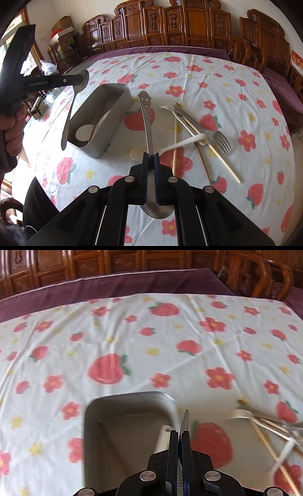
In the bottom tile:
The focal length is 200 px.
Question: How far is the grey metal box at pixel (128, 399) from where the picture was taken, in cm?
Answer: 27.2 cm from the camera.

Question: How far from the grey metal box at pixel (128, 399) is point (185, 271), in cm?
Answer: approx 103.3 cm

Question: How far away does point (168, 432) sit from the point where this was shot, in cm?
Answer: Depth: 26.8 cm.

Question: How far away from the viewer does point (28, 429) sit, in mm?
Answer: Approximately 287 mm.

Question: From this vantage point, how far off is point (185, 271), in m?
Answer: Around 1.053 m.

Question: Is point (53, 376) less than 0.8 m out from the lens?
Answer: yes

